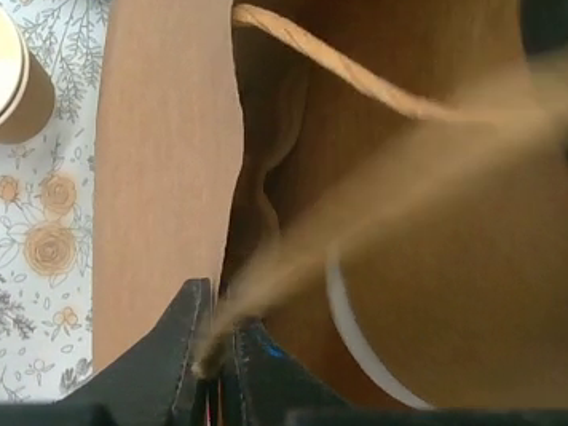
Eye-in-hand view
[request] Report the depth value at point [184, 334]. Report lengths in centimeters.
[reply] about 10.4 cm
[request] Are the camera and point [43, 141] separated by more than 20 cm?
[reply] yes
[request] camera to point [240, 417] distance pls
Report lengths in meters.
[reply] about 0.071 m
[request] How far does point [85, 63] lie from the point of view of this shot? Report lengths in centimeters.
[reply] about 45.6 cm
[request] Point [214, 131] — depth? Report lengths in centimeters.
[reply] about 14.6 cm
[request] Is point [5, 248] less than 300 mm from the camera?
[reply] no
